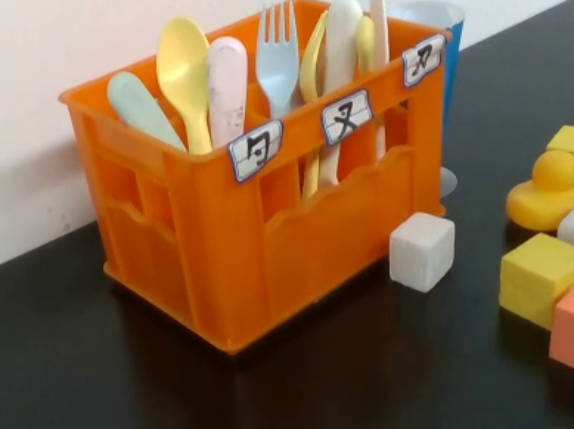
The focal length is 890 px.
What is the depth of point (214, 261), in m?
0.483
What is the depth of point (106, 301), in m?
0.585
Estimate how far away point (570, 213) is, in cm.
55.2
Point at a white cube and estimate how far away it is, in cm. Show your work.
Location: (422, 242)
Edge pixels: (422, 213), (422, 291)
Span in the image = 291 - 213 = 78 px
Real span ≈ 5.0 cm
Distance from the camera = focal length · real span / span in the image = 890 · 5.0 / 78 = 57.1 cm
